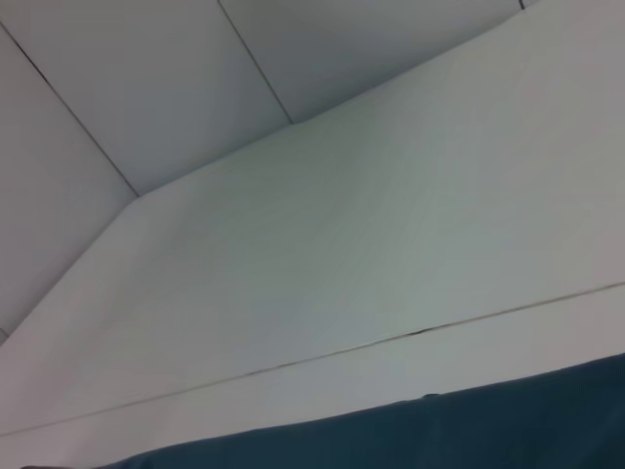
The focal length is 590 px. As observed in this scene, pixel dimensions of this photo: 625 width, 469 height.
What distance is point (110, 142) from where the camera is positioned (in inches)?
44.94

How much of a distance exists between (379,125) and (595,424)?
546mm

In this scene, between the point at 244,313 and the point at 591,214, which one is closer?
the point at 591,214

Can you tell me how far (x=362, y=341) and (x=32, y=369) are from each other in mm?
511

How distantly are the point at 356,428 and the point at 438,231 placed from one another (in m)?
0.19

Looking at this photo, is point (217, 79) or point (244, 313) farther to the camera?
point (217, 79)

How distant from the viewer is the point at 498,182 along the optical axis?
490 mm

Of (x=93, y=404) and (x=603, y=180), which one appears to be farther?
(x=93, y=404)

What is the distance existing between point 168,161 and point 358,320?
0.79 m

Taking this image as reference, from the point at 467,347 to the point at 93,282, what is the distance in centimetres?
68.7

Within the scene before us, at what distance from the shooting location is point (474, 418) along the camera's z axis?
1.016 ft

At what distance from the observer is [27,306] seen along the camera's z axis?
967 mm

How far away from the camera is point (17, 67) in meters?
1.06

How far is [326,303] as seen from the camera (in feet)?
1.59

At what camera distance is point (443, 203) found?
51.1 cm

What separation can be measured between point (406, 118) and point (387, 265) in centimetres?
30.6

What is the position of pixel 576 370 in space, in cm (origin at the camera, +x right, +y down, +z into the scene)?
(12.9, 6.7, 29.8)

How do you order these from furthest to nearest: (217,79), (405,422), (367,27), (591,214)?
(217,79), (367,27), (591,214), (405,422)

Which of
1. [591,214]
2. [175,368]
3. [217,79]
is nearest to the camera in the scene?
[591,214]

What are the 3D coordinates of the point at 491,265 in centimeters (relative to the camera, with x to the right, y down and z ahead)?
(11.9, 1.9, 40.7)

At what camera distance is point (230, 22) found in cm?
94.2

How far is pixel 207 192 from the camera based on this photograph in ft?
3.13

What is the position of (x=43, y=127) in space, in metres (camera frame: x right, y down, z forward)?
(-0.494, -0.198, 1.077)
